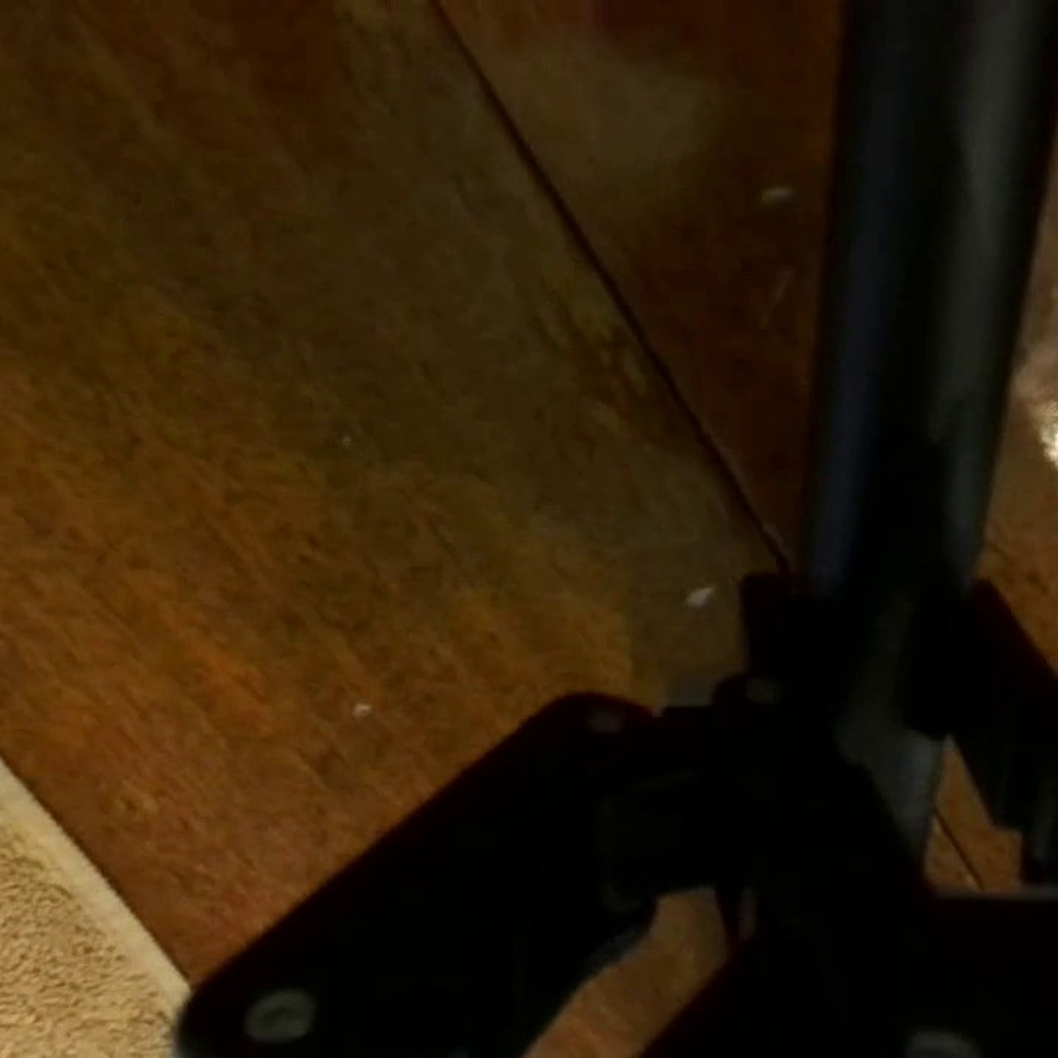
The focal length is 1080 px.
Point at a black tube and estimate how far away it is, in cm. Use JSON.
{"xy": [955, 63], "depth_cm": 11.9}
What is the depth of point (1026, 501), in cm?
18.9
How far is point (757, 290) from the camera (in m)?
0.174
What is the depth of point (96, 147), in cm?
16.8
